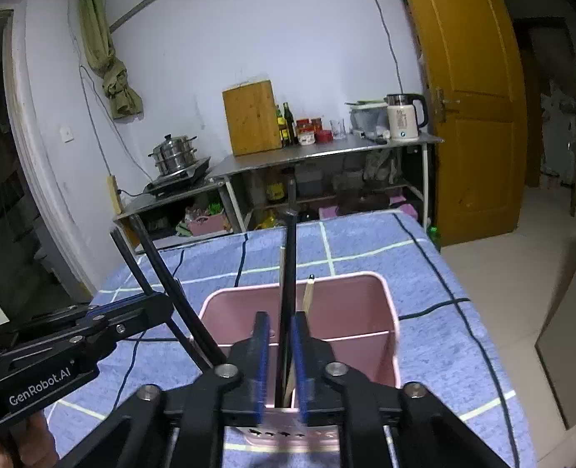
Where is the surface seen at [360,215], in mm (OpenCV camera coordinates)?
(158, -41, 550)

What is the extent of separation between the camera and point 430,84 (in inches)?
40.20

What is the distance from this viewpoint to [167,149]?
125.8cm

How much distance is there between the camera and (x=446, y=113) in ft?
3.498

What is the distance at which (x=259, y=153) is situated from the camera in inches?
57.30

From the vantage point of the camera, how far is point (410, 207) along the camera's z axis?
132.0 centimetres

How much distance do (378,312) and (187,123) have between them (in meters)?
1.695

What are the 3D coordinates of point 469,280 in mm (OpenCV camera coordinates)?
(1012, 229, 1155)

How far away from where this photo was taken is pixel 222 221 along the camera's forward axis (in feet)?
4.312

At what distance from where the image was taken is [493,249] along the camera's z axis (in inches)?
51.30

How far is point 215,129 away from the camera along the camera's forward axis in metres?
1.521

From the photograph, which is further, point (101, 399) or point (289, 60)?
point (289, 60)

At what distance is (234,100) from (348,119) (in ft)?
2.321

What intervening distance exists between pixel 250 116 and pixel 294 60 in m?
0.453

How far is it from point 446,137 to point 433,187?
0.320 m

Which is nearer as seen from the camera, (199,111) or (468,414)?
(468,414)

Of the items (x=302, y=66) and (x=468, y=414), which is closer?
(x=468, y=414)

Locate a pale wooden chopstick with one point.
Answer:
[308, 298]
